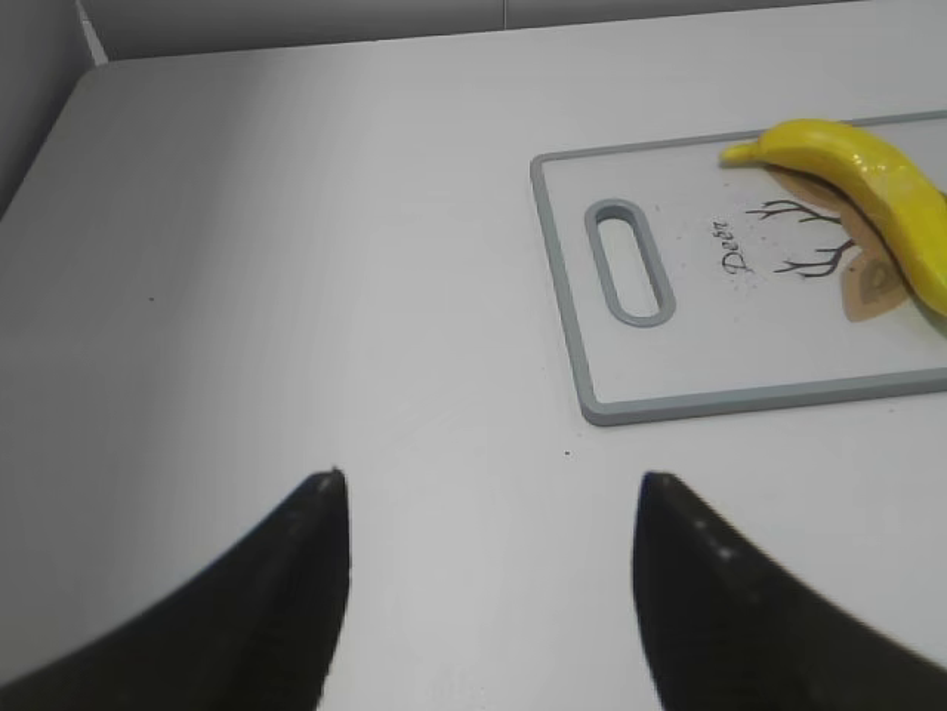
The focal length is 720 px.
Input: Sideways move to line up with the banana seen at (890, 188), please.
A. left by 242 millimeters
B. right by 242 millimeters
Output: B
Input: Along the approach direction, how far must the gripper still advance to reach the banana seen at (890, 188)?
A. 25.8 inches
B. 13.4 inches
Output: B
